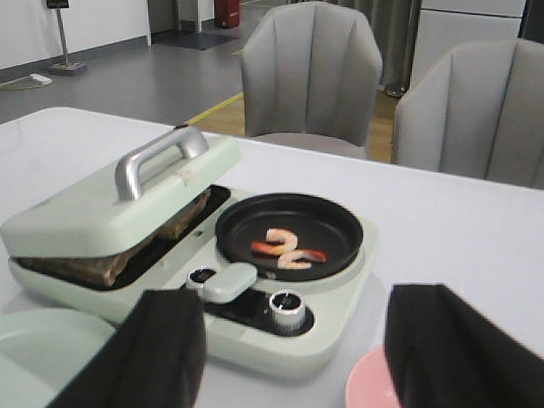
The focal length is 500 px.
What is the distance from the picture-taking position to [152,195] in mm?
483

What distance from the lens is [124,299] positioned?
47.2 cm

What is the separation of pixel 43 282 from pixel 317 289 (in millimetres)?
272

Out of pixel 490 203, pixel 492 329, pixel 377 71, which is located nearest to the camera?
pixel 492 329

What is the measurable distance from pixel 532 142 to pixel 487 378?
4.164 feet

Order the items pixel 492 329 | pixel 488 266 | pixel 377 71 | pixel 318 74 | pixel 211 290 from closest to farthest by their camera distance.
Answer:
pixel 492 329, pixel 211 290, pixel 488 266, pixel 377 71, pixel 318 74

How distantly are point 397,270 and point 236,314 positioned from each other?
0.249 m

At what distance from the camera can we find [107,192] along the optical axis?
0.515 metres

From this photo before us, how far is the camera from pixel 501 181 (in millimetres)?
1251

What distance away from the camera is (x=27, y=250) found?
494 millimetres

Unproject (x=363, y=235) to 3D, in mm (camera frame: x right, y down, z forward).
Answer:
(106, 37, 576)

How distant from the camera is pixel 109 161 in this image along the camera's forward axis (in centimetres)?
88.2

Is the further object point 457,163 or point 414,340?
point 457,163

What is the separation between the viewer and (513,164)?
1.226 m

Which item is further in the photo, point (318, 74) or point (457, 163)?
point (318, 74)

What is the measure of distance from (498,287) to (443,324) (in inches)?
22.18

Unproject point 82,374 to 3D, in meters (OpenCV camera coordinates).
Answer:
(-0.029, 0.026, 0.080)

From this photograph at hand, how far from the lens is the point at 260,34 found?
5.587ft

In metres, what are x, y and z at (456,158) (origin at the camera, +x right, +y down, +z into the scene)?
(0.477, -0.117, 1.284)

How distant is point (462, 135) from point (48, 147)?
0.958 m

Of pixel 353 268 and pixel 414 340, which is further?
pixel 353 268

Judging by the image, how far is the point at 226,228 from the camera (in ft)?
1.856

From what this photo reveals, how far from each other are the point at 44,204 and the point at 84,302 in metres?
0.120
